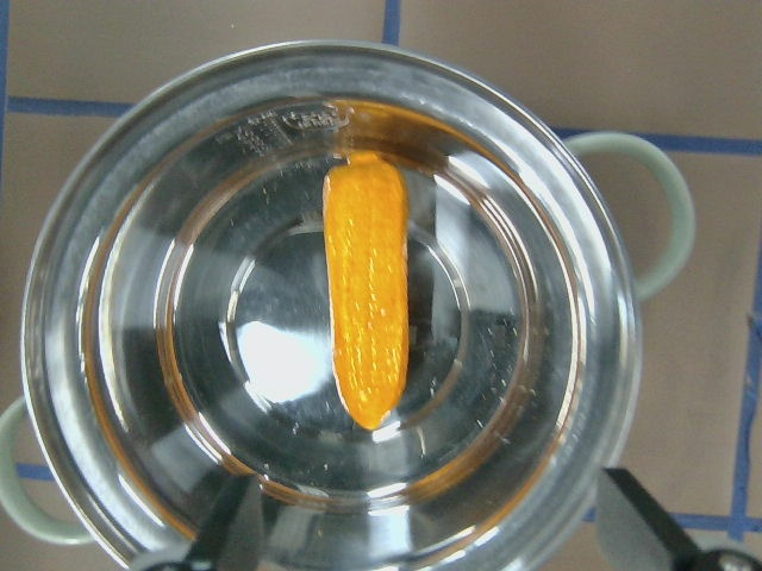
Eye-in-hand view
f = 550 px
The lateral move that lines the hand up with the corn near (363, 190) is 2.2 centimeters to the left.
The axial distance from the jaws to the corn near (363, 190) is 10.8 centimeters.
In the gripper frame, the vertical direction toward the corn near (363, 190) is up.
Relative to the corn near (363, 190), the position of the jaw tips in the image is lower.
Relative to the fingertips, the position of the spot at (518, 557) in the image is lower.
